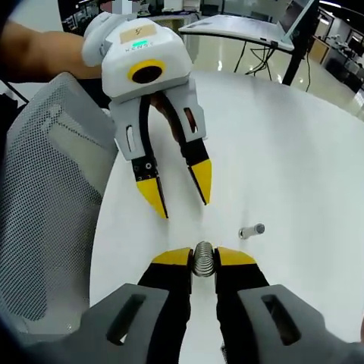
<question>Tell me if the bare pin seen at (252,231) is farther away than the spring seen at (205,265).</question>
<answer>Yes</answer>
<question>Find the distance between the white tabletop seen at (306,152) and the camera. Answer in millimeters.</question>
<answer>248</answer>
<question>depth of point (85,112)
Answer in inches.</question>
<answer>8.1</answer>
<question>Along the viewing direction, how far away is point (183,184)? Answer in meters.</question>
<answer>0.235</answer>
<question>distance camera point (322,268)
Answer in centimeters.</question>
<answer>15.7</answer>
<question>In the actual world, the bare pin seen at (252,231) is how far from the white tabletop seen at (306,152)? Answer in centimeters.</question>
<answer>22.7</answer>
